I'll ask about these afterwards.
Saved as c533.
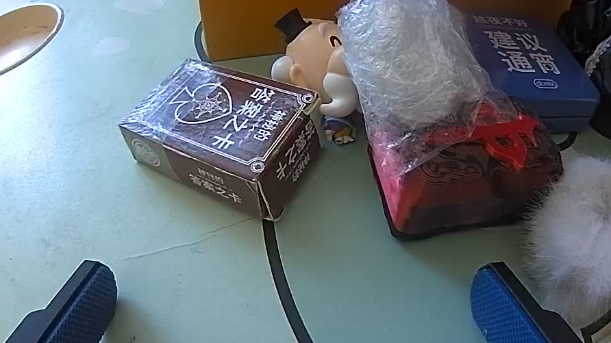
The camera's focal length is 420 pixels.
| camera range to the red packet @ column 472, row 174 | 4.2 in. |
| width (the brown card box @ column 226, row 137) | 1.6 in. |
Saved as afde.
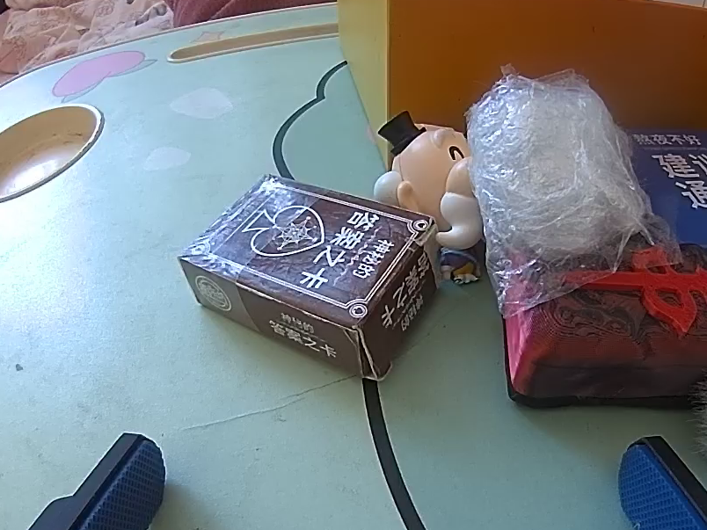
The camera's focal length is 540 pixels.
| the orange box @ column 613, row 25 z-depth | 6.1 in. |
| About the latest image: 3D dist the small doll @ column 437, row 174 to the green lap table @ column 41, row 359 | 4.9 in. |
